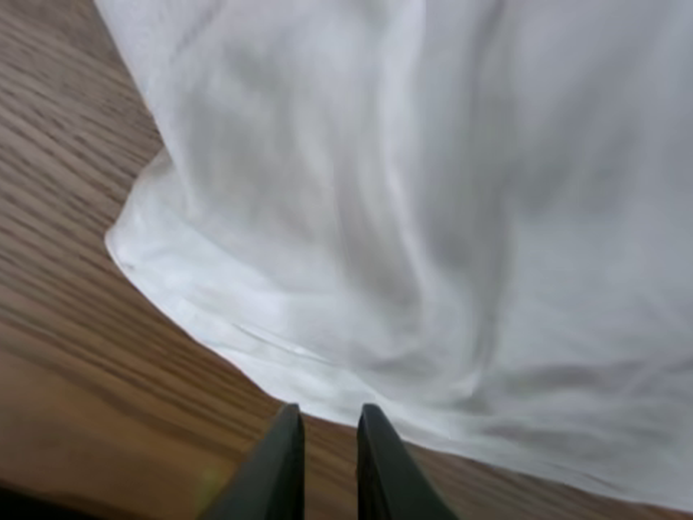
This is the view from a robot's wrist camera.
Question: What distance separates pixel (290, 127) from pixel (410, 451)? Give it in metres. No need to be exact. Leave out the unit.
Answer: 0.17

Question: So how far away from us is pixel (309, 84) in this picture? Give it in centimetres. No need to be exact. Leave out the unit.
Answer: 13

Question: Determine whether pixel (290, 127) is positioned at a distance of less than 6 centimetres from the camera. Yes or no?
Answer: no

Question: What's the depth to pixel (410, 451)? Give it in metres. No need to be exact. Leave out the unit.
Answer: 0.23

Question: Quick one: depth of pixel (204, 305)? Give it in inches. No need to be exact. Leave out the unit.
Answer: 7

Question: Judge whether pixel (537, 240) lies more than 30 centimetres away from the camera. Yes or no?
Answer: no

